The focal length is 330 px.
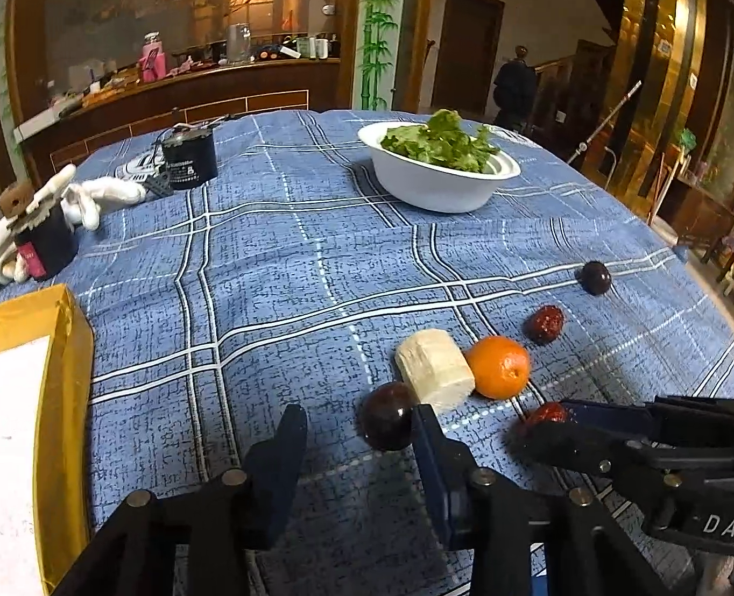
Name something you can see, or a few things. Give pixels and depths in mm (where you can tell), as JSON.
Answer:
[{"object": "red date", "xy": [544, 323], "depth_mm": 176}, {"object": "yellow tray", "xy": [63, 374]}, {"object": "dark plum", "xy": [387, 416], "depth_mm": 120}, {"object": "black jar", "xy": [189, 157], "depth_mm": 276}]

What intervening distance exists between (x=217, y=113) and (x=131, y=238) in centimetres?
85.8

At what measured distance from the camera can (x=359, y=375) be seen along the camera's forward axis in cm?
15.3

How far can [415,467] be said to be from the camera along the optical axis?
0.125 m

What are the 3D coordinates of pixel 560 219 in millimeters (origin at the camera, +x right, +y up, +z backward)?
(200, 86, -295)

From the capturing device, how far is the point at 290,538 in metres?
0.096

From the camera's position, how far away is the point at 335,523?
0.340ft

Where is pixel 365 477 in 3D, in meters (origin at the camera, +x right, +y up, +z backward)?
(-0.001, -0.072, -0.119)

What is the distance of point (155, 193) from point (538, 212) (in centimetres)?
38.8

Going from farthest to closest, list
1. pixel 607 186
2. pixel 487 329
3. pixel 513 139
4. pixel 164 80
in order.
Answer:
1. pixel 607 186
2. pixel 164 80
3. pixel 513 139
4. pixel 487 329

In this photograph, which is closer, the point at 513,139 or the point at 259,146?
the point at 259,146

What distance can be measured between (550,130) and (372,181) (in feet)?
10.835

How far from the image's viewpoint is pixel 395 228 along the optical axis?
24.5 cm

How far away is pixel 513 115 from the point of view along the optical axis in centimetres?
256.0

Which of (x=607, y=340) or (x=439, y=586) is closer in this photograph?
(x=439, y=586)

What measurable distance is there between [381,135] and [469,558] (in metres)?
0.327

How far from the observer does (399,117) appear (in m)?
0.493

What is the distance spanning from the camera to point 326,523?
0.103 m
